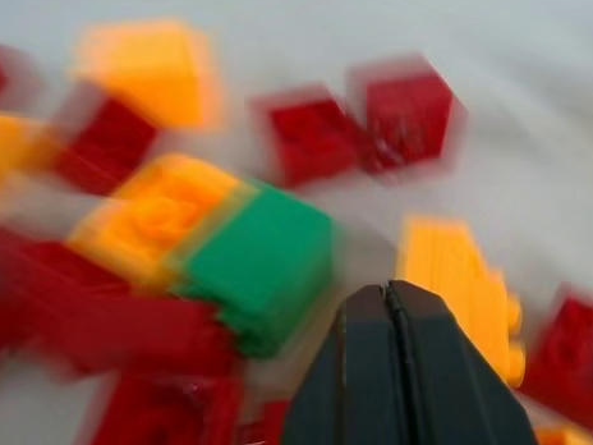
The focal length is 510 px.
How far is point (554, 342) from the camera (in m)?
0.133
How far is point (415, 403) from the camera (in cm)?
6.4
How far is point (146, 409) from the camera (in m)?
0.121
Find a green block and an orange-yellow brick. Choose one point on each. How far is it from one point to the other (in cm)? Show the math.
Green block: pixel (266, 264), depth ≈ 13.4 cm
Orange-yellow brick: pixel (132, 234), depth ≈ 14.4 cm
Difference in the image plane ≈ 4.1 cm
Depth difference = 14.4 - 13.4 = 1.0 cm
Distance = √(difference in the image plane² + depth difference²) = √(4.1² + 1.0²) = 4.2 cm
